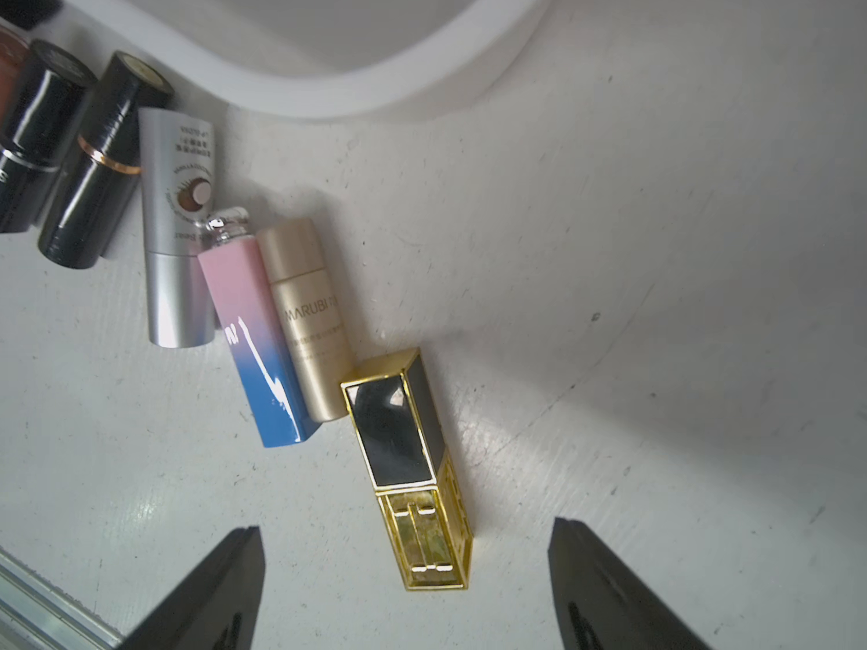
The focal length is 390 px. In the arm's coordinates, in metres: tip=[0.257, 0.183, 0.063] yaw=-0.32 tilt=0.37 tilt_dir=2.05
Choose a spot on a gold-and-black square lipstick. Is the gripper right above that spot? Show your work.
Gold-and-black square lipstick: at (404, 447)
Where the gripper would land: (411, 459)
Offset right in the picture ≈ -0.002 m
Offset up in the picture ≈ 0.003 m
Picture right, in the arm's axes = (cos(yaw), sin(yaw)) = (cos(-0.32), sin(-0.32)) = (0.949, -0.315)
Picture up, in the arm's axes = (-sin(yaw), cos(yaw)) = (0.315, 0.949)
Move = offset right * picture right + offset up * picture up = -0.002 * (0.949, -0.315) + 0.003 * (0.315, 0.949) = (-0.001, 0.003) m
New position = tip + move = (0.257, 0.183) + (-0.001, 0.003) = (0.256, 0.186) m
Distance to move = sqrt((-0.001)^2 + 0.003^2) = 0.003 m
Lined up (within 0.02 m)? 0.003 < 0.02, so yes
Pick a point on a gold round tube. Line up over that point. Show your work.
Gold round tube: at (313, 321)
Where the gripper would land: (411, 459)
Offset right in the picture ≈ -0.035 m
Offset up in the picture ≈ 0.040 m
Picture right, in the arm's axes = (cos(yaw), sin(yaw)) = (cos(-0.32), sin(-0.32)) = (0.949, -0.315)
Picture up, in the arm's axes = (-sin(yaw), cos(yaw)) = (0.315, 0.949)
Move = offset right * picture right + offset up * picture up = -0.035 * (0.949, -0.315) + 0.040 * (0.315, 0.949) = (-0.021, 0.049) m
New position = tip + move = (0.257, 0.183) + (-0.021, 0.049) = (0.236, 0.232) m
Distance to move = sqrt((-0.021)^2 + 0.049^2) = 0.053 m
Already lined up (within 0.02 m)? 0.053 >= 0.02, so no
